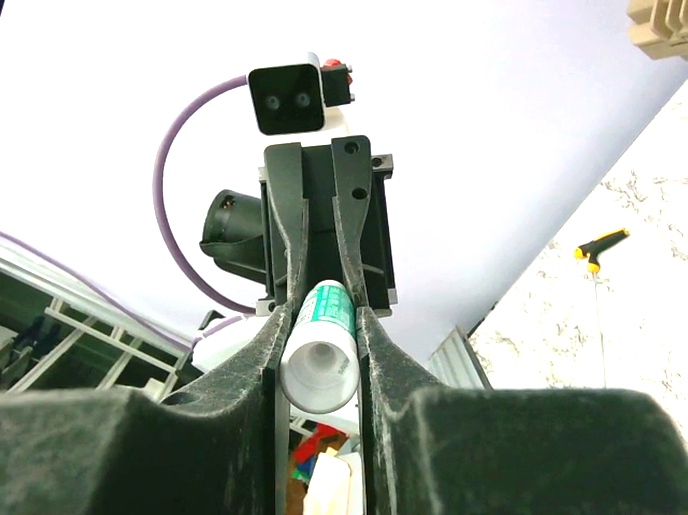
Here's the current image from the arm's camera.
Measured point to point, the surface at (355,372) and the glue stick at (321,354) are 1.1 centimetres apart.
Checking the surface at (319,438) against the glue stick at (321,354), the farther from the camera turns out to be the surface at (319,438).
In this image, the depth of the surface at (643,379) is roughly 45.2 centimetres.
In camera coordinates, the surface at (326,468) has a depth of 94.4 centimetres.
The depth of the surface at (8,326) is 262.9 centimetres.
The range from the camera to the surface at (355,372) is 11.5 centimetres.
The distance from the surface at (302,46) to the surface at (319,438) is 258.3 centimetres.
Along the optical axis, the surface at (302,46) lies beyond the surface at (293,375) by 52.7 centimetres.
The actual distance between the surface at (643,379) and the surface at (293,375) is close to 48.7 centimetres.
